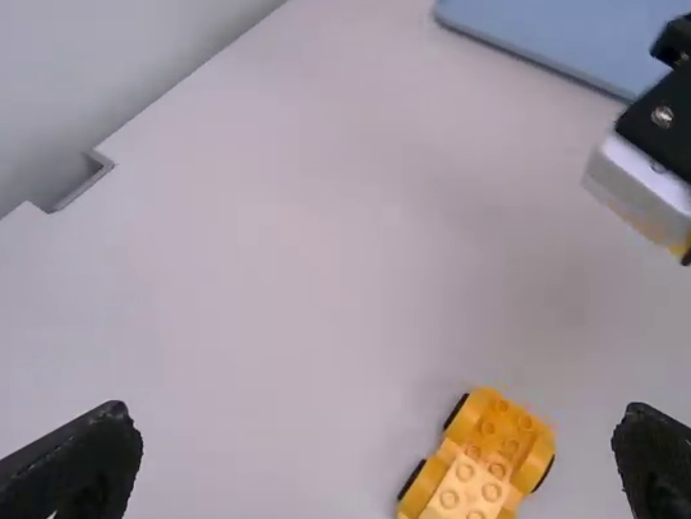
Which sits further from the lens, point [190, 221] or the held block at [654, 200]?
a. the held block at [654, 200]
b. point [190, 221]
b

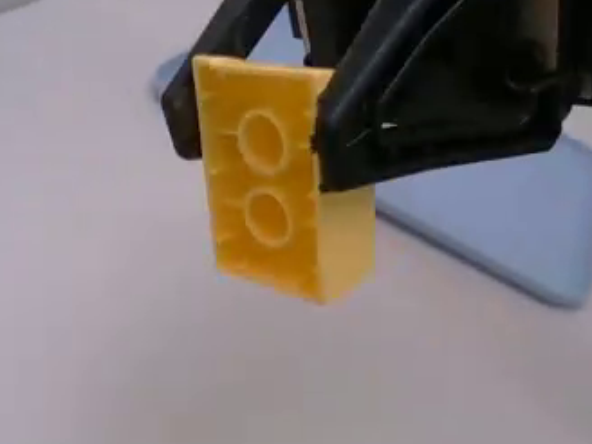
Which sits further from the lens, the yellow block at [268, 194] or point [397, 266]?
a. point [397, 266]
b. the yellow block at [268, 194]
a

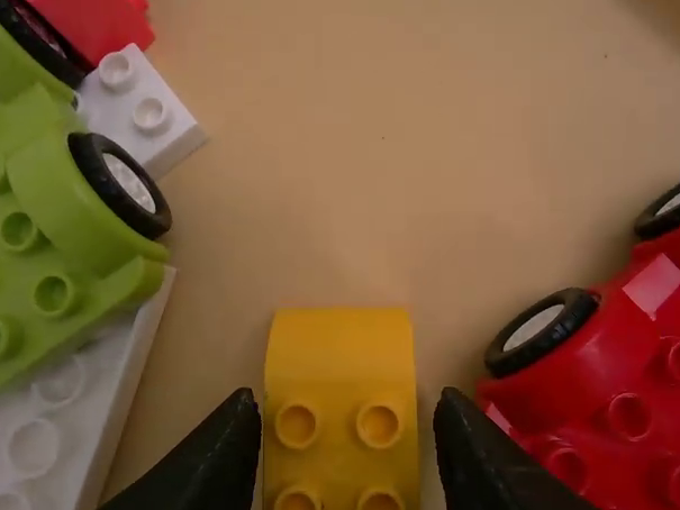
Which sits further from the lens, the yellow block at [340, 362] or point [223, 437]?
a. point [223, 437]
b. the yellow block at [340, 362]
b

